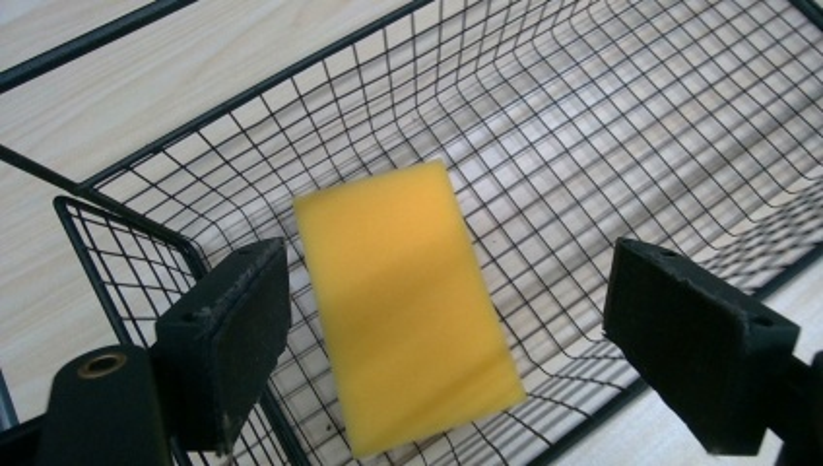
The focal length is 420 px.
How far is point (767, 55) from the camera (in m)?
0.23
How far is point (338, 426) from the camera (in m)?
0.19
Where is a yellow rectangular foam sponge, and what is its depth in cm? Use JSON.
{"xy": [424, 371], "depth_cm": 15.8}
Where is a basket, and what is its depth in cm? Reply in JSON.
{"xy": [616, 117], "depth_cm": 22.4}
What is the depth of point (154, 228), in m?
0.17
